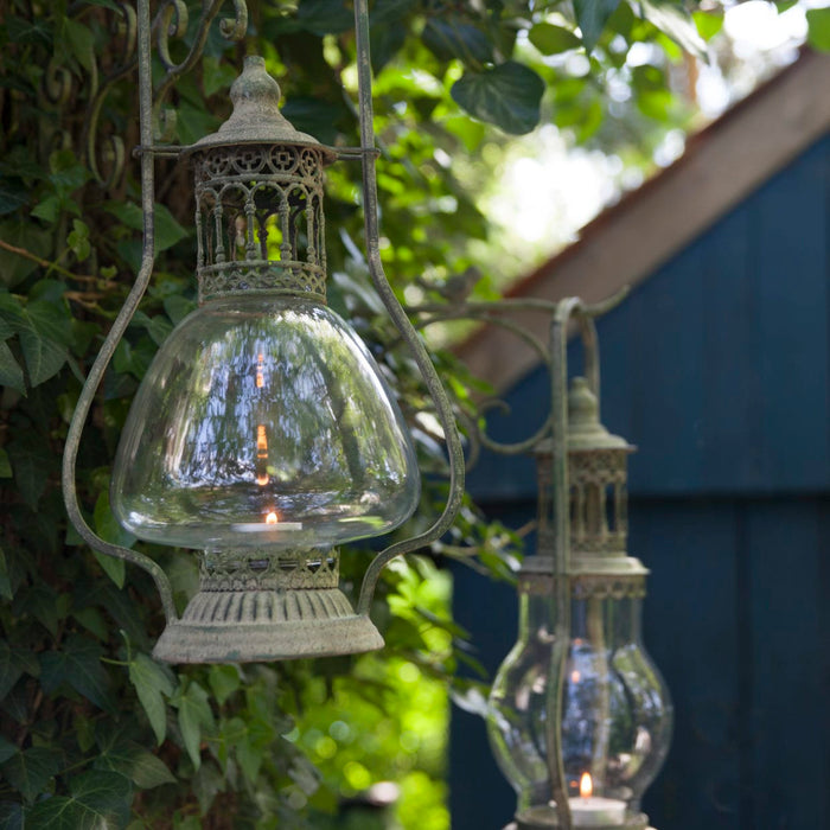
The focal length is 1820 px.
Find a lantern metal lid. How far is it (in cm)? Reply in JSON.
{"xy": [588, 503], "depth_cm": 155.3}
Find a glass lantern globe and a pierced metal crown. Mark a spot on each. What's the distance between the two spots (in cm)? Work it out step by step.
Glass lantern globe: at (262, 433), depth: about 103.0 cm
Pierced metal crown: at (259, 197), depth: about 113.1 cm
Gap across the image: about 14.6 cm
Depth gap = 113.1 - 103.0 = 10.1 cm
Distance = sqrt(gap across the image^2 + depth gap^2) = sqrt(14.6^2 + 10.1^2) = 17.8 cm
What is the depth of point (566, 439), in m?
1.530
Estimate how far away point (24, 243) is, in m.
1.385
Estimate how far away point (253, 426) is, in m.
1.030
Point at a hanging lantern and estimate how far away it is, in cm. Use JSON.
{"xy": [262, 408], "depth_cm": 103.3}
